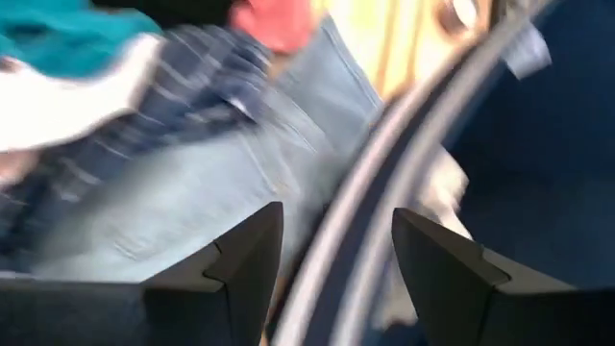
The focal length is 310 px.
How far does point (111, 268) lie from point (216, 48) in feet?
0.67

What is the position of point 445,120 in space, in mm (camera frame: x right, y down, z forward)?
(86, -33, 191)

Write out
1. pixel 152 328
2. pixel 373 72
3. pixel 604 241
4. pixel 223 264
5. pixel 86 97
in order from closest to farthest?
pixel 152 328 < pixel 223 264 < pixel 86 97 < pixel 604 241 < pixel 373 72

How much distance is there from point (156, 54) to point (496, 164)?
0.43 meters

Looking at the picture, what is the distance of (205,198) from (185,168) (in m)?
0.03

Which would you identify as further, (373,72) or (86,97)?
(373,72)

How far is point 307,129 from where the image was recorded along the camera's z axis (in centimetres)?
34.5

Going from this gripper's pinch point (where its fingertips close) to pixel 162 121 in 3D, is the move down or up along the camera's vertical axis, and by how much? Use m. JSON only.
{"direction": "up", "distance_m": 0.060}

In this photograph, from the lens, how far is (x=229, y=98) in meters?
0.27

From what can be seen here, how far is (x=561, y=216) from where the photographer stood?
0.35m

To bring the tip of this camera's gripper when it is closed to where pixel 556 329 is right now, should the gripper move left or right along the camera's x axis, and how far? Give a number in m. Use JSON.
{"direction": "right", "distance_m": 0.027}

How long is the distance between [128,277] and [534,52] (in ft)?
1.25

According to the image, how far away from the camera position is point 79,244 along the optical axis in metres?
0.23

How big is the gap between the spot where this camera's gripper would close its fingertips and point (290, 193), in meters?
0.19

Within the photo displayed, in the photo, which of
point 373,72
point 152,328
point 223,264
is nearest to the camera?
point 152,328

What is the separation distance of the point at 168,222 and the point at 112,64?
12.9 centimetres

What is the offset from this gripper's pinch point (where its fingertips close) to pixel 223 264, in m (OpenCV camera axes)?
(-0.028, 0.000, -0.044)

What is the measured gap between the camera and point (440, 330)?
0.253 feet

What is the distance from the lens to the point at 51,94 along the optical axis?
0.675 feet

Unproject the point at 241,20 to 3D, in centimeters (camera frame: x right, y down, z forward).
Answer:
(-7.1, -17.2, 34.9)

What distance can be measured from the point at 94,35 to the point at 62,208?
0.14m

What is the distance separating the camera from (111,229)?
235 mm

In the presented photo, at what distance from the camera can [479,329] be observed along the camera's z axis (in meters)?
0.06

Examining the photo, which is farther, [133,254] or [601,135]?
[601,135]

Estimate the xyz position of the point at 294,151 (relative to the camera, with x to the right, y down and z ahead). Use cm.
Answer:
(-1.1, -2.3, 32.2)

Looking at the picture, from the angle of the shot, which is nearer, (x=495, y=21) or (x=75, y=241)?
(x=75, y=241)

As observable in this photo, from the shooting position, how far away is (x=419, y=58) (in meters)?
0.50
